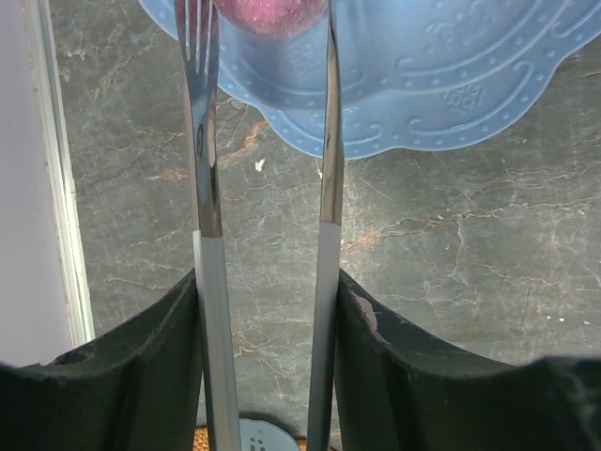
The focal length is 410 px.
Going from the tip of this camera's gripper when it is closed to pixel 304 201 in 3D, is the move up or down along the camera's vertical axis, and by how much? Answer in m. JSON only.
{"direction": "up", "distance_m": 0.037}

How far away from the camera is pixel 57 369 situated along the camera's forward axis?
62 millimetres

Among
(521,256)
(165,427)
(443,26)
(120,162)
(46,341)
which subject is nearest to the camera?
(165,427)

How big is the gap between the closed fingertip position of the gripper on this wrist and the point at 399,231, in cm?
16.3

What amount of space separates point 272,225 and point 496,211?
0.506ft

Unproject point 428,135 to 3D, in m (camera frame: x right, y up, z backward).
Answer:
(0.077, 0.054, -0.250)

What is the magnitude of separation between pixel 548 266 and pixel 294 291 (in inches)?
6.88

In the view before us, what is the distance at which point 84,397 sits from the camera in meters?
0.047

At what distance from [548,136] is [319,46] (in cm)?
14.7

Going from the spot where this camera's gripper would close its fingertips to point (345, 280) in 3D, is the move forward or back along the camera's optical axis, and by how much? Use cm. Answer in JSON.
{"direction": "back", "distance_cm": 2.0}

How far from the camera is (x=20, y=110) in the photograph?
0.379 metres

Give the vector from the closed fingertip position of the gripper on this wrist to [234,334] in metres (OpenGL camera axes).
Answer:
(-0.046, -0.076, -0.202)

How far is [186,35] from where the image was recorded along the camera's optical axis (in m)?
0.117

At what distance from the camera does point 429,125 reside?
0.251 metres

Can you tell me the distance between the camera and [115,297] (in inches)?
14.94

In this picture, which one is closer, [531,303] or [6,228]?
[531,303]

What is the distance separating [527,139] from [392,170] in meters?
0.081

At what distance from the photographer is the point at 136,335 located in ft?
0.278

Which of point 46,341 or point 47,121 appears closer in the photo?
point 47,121

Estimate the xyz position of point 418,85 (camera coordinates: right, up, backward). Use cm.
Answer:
(7.1, 8.5, -25.3)

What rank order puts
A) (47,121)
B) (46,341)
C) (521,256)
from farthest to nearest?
(46,341) > (47,121) > (521,256)

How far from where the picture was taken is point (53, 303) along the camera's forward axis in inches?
17.28

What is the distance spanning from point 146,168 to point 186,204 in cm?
4.6

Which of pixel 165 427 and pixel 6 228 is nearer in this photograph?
pixel 165 427

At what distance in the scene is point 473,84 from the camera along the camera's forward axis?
242 mm

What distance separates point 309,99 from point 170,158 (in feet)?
0.422

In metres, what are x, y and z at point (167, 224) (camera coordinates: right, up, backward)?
(-0.114, 0.001, -0.341)
